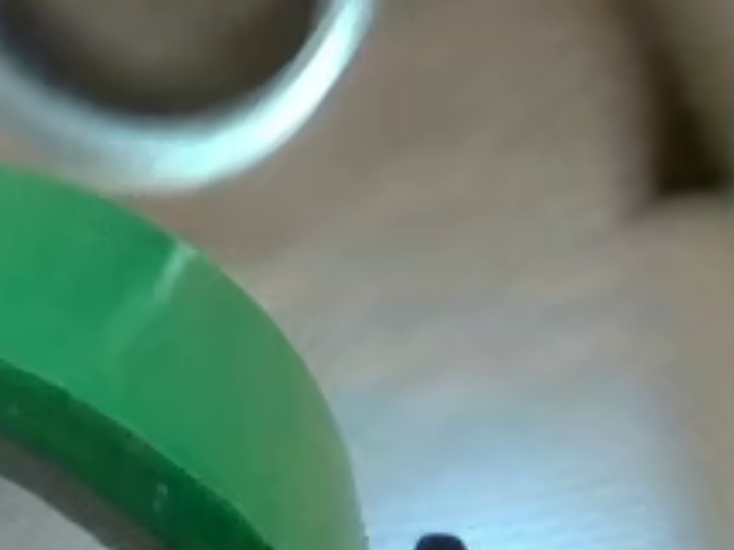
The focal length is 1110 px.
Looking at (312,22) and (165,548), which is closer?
(165,548)

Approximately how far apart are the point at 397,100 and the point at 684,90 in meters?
0.06

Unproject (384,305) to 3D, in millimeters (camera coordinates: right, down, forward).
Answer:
(3, 6, 242)

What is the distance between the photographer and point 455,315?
0.795ft

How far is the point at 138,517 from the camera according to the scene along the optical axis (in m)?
0.06

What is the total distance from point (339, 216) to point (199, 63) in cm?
4.5

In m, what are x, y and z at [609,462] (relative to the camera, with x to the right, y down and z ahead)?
(0.052, 0.040, 0.245)

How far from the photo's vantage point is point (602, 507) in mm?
245

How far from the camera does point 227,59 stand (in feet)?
0.78

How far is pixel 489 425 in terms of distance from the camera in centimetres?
24.3

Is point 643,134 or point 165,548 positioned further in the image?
point 643,134

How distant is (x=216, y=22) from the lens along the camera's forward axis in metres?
0.24

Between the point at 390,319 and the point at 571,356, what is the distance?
0.131ft

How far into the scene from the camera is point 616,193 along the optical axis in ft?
0.80

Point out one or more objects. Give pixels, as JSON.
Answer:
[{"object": "wide roll", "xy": [11, 292]}]

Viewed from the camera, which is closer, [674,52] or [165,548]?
[165,548]

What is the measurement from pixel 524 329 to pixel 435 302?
0.066ft

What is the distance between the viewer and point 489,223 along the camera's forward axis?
24.2cm
